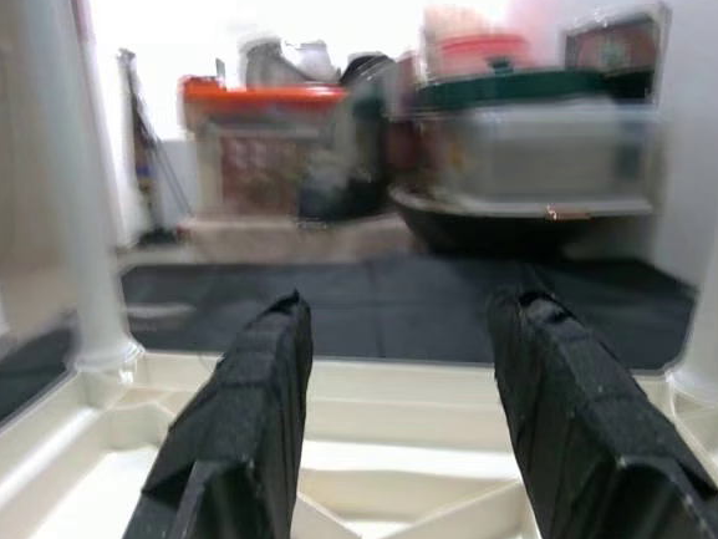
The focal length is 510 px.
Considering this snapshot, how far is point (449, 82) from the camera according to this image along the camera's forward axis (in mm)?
807

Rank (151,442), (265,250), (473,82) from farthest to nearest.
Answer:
(265,250)
(473,82)
(151,442)

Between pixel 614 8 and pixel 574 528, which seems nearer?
pixel 574 528

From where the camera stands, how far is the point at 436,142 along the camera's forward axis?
936 mm

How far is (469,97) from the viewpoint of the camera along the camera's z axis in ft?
2.594

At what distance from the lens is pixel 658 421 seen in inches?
2.53

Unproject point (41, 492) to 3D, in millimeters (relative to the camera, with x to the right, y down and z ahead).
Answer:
(-185, 130, 297)

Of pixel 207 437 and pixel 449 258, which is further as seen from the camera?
pixel 449 258

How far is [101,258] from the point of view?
39.1cm

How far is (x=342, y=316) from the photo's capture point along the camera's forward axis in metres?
0.590

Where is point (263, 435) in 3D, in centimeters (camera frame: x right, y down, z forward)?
(-1.2, 2.1, 6.5)

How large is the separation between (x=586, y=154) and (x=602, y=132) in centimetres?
3.8

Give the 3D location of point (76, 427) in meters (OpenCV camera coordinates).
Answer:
(-0.201, 0.112, 0.362)

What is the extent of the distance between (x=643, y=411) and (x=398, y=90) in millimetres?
1104

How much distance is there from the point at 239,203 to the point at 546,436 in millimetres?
1068

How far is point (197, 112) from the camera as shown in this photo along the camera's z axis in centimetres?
103.4

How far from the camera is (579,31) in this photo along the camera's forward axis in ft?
2.942

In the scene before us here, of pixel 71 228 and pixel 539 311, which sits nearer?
pixel 539 311

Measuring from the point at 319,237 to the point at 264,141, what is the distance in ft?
0.755

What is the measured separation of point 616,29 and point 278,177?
673mm

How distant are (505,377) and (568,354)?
24 millimetres

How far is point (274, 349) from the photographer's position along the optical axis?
7.8 centimetres

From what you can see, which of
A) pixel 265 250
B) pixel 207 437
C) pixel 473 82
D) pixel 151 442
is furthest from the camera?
pixel 265 250
